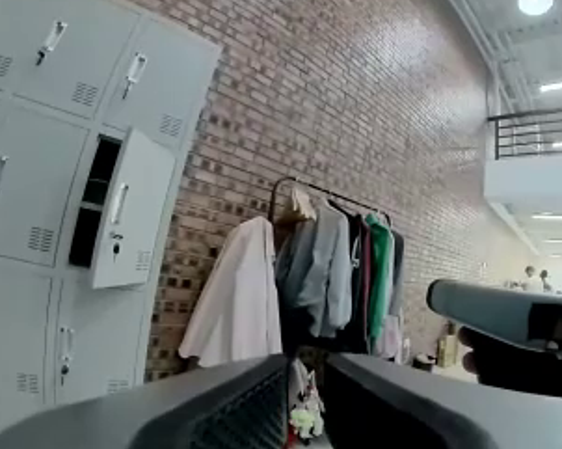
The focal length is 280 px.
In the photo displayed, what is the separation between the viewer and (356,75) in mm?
2045

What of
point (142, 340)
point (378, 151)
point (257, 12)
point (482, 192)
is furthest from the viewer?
point (482, 192)

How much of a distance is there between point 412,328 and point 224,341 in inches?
91.66

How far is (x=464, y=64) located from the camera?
3.562 metres

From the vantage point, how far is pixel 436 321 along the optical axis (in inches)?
120.10

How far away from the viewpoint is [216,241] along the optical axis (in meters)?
1.462

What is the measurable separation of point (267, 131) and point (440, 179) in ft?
7.698

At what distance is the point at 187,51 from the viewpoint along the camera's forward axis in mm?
908

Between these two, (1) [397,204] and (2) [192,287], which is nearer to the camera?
(2) [192,287]

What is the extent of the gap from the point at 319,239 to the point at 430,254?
2088 millimetres

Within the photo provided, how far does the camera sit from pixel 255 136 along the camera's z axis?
5.150 ft

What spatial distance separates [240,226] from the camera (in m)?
1.329

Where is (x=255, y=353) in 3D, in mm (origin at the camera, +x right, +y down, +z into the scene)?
(-110, 536, 1117)

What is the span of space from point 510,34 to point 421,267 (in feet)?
16.895

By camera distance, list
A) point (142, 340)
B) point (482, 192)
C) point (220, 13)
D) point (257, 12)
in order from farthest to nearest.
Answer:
point (482, 192), point (257, 12), point (220, 13), point (142, 340)

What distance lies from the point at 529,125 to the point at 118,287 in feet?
19.910

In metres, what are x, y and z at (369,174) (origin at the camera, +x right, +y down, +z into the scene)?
(0.705, -0.406, 2.157)

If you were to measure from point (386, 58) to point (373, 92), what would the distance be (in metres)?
0.483

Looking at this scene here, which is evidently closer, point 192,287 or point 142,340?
point 142,340

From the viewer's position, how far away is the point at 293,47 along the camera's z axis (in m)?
1.686

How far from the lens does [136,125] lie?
838 mm

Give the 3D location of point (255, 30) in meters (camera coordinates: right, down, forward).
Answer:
(-0.172, -1.182, 1.523)
